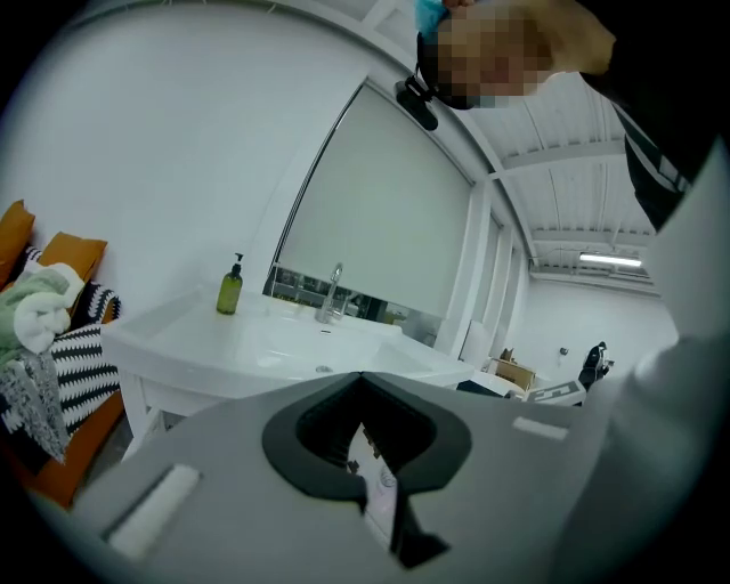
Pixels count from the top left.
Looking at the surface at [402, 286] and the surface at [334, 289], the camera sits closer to the surface at [334, 289].
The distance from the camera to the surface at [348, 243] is 97.4 centimeters.
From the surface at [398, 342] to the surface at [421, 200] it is 110.6 centimeters.
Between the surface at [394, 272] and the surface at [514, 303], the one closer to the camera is the surface at [394, 272].
